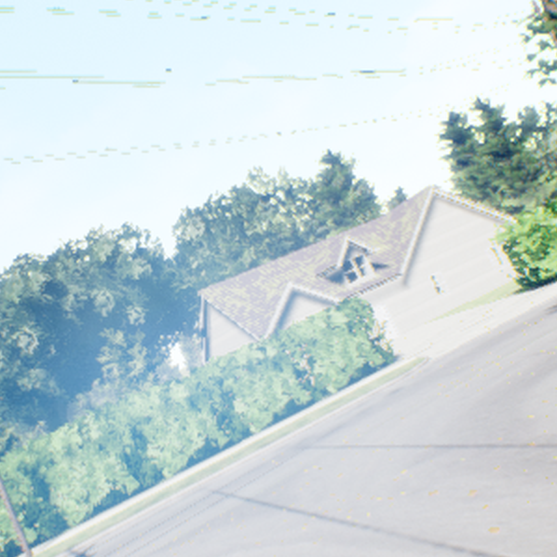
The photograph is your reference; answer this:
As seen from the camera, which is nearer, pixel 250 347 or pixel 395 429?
pixel 395 429

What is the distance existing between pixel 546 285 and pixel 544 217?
3197 mm

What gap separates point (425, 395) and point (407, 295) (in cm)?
2307

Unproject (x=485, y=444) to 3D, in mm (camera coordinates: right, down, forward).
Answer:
(3277, 2771, 10406)

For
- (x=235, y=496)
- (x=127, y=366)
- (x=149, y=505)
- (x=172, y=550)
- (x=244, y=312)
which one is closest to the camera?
(x=172, y=550)

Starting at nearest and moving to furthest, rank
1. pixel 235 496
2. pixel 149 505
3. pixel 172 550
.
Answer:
pixel 172 550
pixel 235 496
pixel 149 505

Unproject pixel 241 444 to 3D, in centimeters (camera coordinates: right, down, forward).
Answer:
(-143, 596, 2099)

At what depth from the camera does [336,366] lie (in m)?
24.2

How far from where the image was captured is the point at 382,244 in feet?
140

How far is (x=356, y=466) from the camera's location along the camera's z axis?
12.2 metres

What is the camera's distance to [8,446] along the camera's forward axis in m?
52.9

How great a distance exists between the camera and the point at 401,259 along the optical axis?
39.3m

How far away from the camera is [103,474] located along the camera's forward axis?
19.3 m

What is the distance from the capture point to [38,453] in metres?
19.4

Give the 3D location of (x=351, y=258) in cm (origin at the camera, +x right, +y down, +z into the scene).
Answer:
(414, -110, 3847)

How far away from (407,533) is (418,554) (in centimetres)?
71

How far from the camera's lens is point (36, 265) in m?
66.5

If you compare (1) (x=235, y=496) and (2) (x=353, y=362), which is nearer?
(1) (x=235, y=496)

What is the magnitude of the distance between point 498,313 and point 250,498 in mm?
17486

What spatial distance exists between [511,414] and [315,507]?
3923 millimetres

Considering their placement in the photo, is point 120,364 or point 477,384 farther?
point 120,364

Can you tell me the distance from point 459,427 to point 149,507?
9.05 m

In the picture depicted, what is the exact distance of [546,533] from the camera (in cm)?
668
